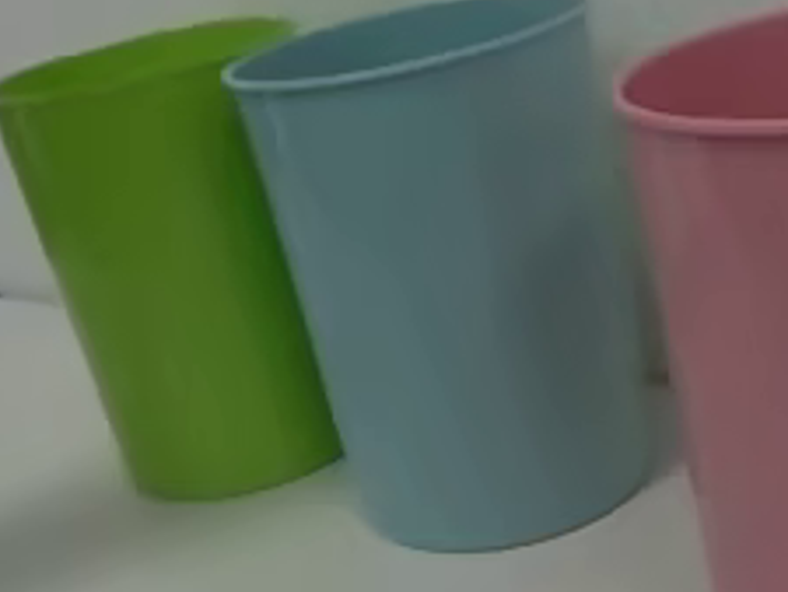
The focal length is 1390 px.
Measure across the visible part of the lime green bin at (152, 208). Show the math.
Real span ≈ 25.4 cm
Edges: (135, 39), (247, 487)
Apparent span = √((247 − 135)² + (487 − 39)²) = 462 px
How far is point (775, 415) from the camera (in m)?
0.384
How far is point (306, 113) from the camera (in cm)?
51.8
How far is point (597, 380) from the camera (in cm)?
59.9
